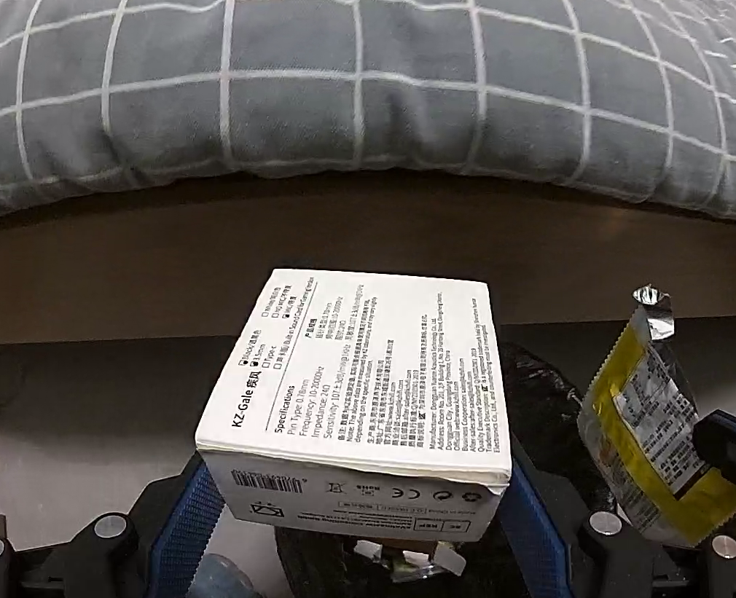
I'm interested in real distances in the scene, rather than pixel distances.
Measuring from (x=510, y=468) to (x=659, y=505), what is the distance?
14.1 cm

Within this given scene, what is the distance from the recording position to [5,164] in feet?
0.472

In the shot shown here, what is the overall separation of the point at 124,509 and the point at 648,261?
0.653 metres

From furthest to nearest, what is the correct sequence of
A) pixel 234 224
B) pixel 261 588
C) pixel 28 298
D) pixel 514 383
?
pixel 261 588 > pixel 514 383 > pixel 28 298 > pixel 234 224

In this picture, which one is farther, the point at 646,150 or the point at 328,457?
the point at 646,150

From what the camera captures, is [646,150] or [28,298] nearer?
[646,150]

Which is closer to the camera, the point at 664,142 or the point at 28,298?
the point at 664,142

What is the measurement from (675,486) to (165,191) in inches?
10.86

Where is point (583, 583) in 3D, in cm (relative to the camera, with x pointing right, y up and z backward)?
(3.8, -4.8, -5.9)

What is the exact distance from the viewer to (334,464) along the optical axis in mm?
86

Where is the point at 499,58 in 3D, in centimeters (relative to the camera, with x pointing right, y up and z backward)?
(5.1, 9.4, -15.2)

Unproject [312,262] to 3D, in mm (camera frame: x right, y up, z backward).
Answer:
(-33, 22, -267)

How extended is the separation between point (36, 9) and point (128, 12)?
0.189 ft

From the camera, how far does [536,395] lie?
0.366 meters

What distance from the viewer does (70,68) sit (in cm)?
13.4

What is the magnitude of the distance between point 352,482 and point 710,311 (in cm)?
48.7

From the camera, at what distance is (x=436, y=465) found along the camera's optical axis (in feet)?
0.280

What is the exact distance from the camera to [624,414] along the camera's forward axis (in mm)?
186

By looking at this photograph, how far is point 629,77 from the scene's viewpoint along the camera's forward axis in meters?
0.158

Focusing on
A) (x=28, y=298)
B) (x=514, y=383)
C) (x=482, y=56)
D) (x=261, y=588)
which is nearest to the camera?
(x=482, y=56)

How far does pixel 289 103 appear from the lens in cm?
14.8

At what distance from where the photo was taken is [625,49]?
0.518ft

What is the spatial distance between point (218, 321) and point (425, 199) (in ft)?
0.615
